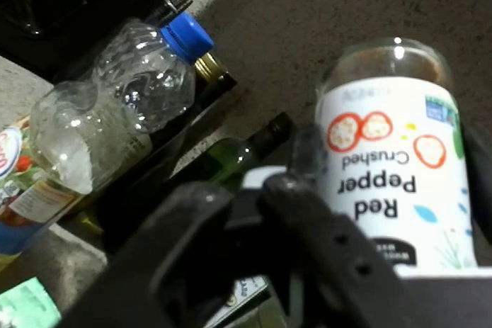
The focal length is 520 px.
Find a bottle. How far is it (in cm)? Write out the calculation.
Position in the image: (56, 156)
Edge pixels: (37, 101), (108, 182)
Size in pixels = √((108 - 37)² + (182 - 101)²) = 108 px
Physical size ≈ 9.4 cm
Distance from the camera = focal length · physical size / size in pixels = 520 · 9.4 / 108 = 45.3 cm
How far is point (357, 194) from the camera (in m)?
0.14
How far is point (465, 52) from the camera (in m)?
0.66
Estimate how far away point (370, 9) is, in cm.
73.5
